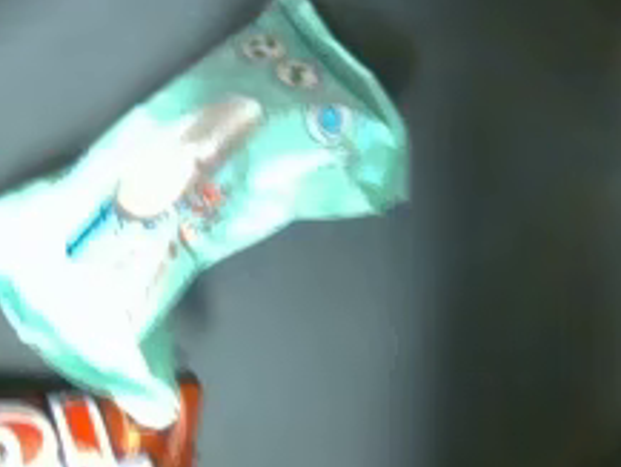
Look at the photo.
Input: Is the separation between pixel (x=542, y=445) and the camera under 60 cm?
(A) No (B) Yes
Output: B
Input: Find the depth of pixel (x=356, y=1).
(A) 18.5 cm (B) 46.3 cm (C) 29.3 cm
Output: C
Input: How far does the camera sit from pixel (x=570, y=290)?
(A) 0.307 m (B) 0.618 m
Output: A
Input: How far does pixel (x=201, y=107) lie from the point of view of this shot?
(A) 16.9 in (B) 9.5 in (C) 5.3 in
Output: B
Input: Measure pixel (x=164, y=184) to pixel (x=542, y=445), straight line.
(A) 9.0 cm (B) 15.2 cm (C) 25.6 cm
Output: B
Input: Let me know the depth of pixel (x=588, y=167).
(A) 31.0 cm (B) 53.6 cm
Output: A
